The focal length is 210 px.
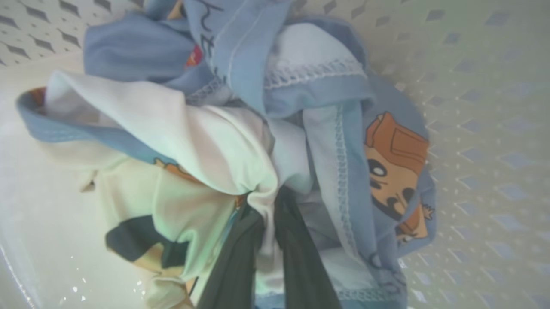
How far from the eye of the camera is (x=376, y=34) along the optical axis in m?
0.133

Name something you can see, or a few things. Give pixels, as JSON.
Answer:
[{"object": "clothes", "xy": [206, 141]}]

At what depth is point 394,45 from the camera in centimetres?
13.4

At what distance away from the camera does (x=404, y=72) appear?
0.141 m

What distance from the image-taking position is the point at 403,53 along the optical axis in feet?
0.444

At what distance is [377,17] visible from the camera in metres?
0.128

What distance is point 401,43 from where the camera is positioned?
13.3cm
